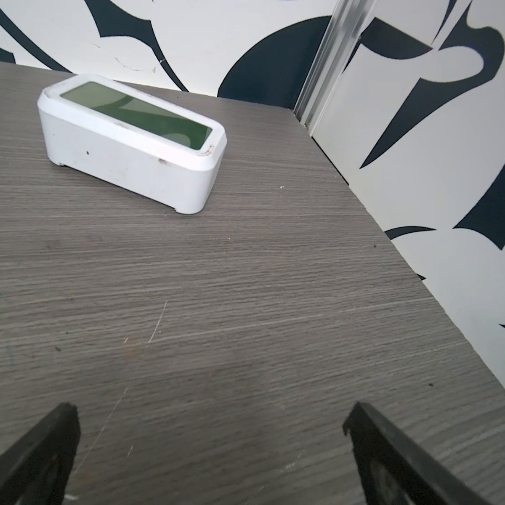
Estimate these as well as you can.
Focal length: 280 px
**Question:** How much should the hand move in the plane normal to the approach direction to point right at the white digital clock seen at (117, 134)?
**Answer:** Left by 6.7 cm, then up by 6.9 cm.

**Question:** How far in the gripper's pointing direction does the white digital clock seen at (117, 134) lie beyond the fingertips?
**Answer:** 15.3 cm.

